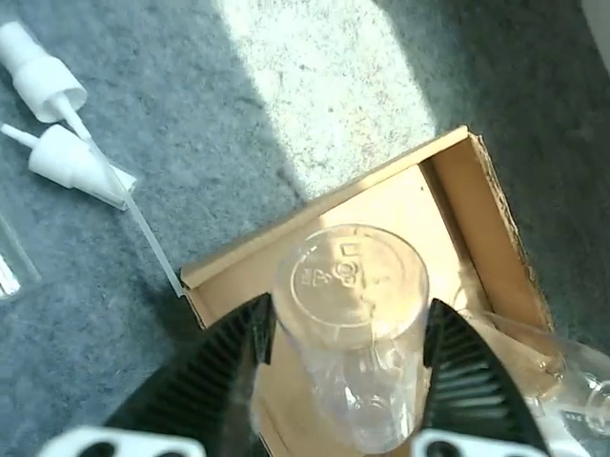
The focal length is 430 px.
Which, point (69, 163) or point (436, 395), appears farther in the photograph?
point (69, 163)

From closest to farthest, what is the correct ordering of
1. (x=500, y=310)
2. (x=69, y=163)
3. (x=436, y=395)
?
(x=436, y=395)
(x=69, y=163)
(x=500, y=310)

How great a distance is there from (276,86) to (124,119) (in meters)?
0.08

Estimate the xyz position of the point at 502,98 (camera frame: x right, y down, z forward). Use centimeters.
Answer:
(11.2, -7.9, 25.9)

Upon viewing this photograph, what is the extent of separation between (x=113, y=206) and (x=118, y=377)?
8.3 cm

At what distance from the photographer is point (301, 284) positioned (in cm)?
12.3

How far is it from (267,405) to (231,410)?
15.2 cm

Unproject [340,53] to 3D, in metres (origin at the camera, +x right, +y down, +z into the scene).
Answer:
(0.013, -0.094, 0.230)

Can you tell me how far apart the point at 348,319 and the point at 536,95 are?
22.4cm

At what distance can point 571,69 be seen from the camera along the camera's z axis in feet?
0.89

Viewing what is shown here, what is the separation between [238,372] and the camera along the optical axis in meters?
0.10

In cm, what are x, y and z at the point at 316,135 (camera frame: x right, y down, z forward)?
(0.1, -5.0, 22.9)

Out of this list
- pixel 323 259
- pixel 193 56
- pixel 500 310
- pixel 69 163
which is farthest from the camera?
pixel 500 310

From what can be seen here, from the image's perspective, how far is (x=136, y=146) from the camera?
0.673ft

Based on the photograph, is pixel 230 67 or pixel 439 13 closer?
pixel 230 67

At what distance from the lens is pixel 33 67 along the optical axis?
17.5cm

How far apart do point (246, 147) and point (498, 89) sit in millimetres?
155

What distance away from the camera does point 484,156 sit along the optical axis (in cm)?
21.2

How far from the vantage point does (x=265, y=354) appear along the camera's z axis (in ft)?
0.38

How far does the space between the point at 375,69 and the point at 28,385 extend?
23.3 centimetres

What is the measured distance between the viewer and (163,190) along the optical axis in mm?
209

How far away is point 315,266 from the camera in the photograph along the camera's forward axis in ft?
0.41

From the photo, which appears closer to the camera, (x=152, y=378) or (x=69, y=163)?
(x=152, y=378)
